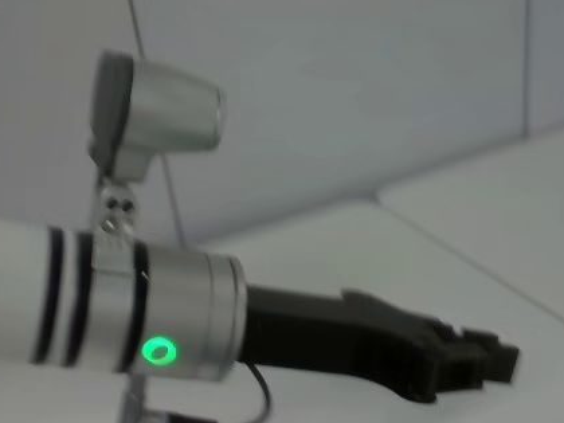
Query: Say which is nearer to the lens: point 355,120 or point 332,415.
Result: Point 332,415 is nearer.
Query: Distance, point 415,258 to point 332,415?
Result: Best guess: 205 mm.
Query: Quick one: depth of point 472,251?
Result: Approximately 695 mm.
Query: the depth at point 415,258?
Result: Somewhere near 698 mm.
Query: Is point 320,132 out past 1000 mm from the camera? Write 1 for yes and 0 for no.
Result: 0
